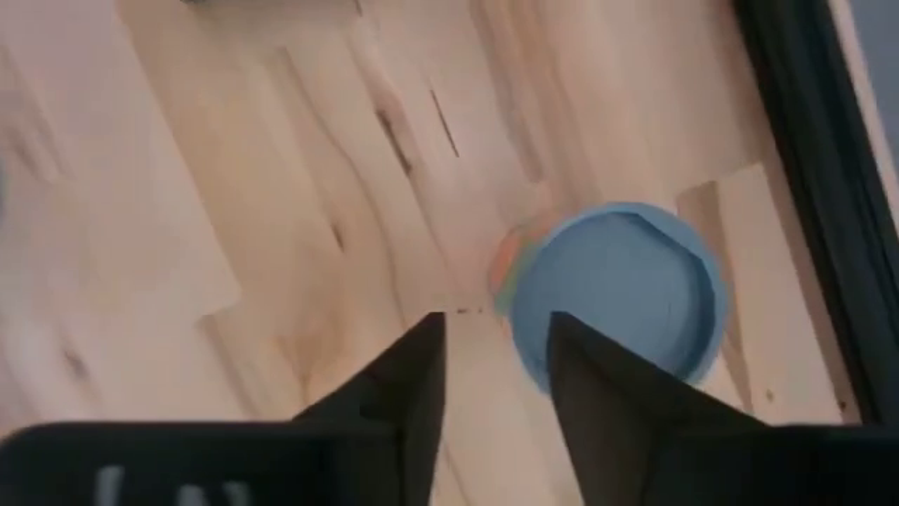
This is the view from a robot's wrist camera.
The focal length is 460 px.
Query: Where does the blue-topped can seen at (617,304) sit laterally compared with the fingertips? In cm, please. Leave out the unit. Count right as positive.
Result: +3.8
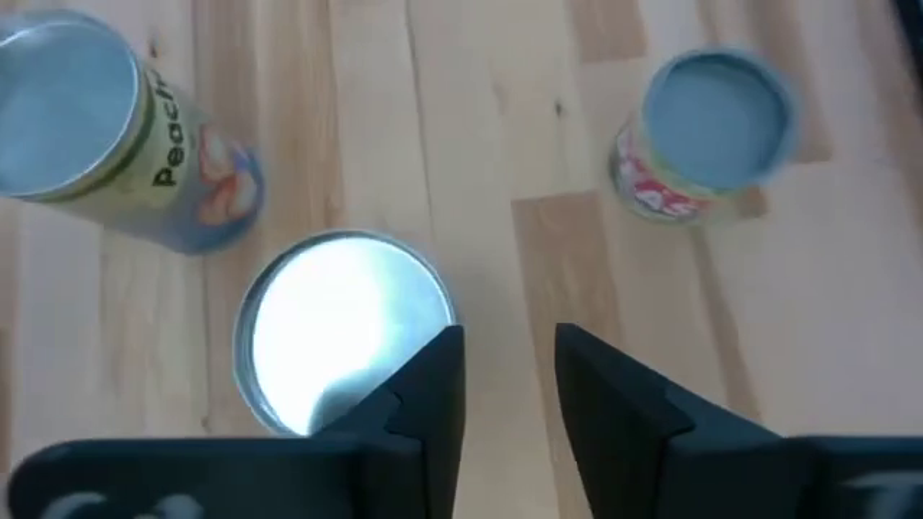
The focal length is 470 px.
Query: Where does the silver-topped can seen at (343,346) sit laterally compared with the fingertips? In cm, please. Leave out the unit. Positive means right.
Result: -4.7
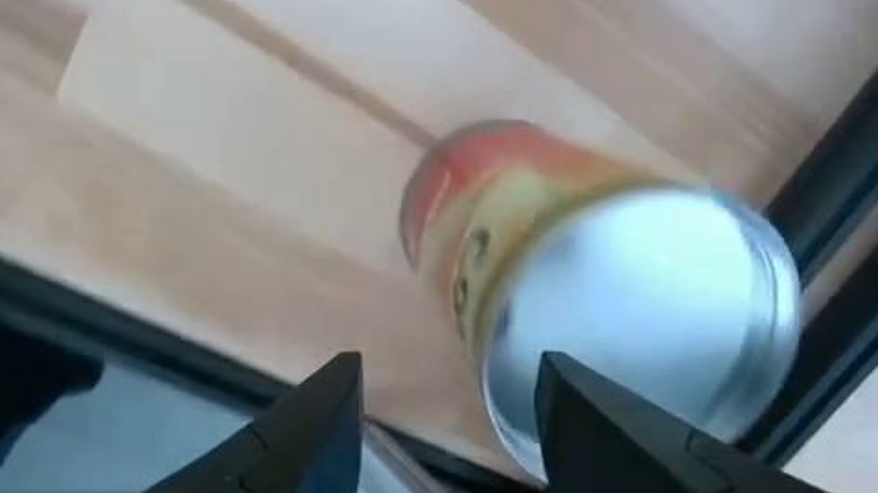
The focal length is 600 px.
Query: Where does the orange-labelled silver-topped can seen at (606,293) sit laterally compared with the fingertips? In cm, please. Leave out the unit. Count right as positive.
Result: +3.6
